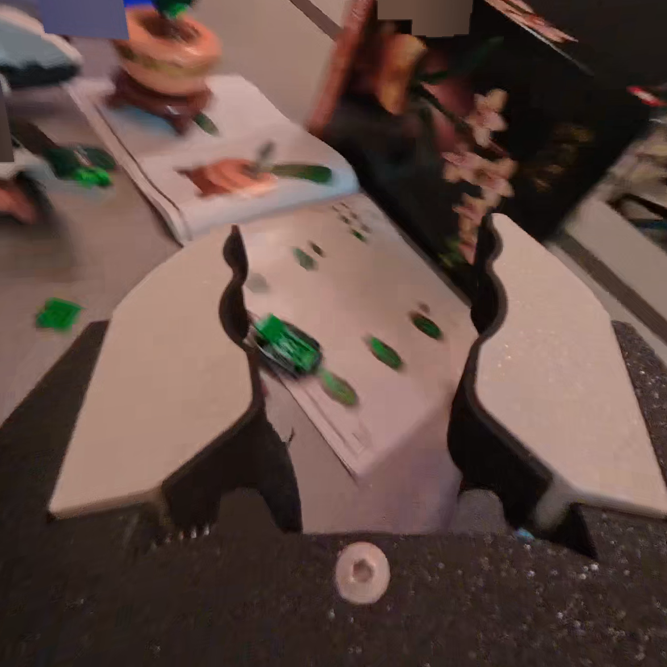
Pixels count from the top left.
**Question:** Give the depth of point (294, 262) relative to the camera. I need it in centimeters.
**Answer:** ~34.1 centimeters

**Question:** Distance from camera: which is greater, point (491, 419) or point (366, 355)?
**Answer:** point (366, 355)

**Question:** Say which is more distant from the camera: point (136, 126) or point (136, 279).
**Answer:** point (136, 126)

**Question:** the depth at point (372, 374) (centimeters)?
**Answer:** ~31.1 centimeters

